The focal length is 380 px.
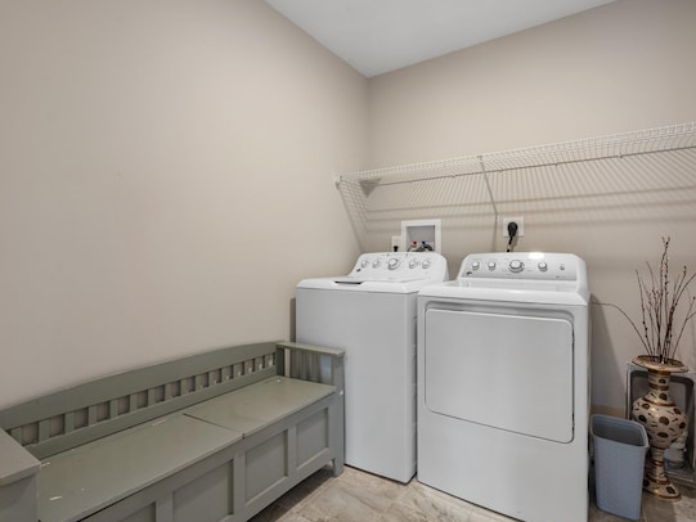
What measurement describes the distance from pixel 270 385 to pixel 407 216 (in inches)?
60.7

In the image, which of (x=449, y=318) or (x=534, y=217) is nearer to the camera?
(x=449, y=318)

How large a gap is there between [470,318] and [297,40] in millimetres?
1936

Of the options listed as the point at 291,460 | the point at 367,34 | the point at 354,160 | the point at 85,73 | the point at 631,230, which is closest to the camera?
the point at 85,73

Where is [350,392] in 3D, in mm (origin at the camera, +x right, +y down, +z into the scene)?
(15, 698, 2008)

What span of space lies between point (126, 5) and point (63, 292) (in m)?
1.13

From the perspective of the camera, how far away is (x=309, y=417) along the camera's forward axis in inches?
69.3

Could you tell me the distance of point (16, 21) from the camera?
121cm

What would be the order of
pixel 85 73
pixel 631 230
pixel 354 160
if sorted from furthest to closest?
1. pixel 354 160
2. pixel 631 230
3. pixel 85 73

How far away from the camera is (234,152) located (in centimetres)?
192

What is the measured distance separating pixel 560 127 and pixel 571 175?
0.29m

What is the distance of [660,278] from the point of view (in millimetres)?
1966

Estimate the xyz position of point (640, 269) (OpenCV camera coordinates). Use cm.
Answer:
(156, 4, 201)

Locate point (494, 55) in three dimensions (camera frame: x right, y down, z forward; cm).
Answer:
(95, -132, 242)

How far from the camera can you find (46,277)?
128 cm

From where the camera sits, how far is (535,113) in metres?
2.29

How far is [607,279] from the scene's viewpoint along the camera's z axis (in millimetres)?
2094

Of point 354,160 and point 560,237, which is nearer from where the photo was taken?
point 560,237

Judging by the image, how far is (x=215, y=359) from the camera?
5.86ft

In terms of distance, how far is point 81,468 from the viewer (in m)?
1.17

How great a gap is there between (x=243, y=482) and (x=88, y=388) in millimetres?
651

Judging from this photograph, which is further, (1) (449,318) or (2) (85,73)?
(1) (449,318)

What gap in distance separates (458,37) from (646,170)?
1359mm
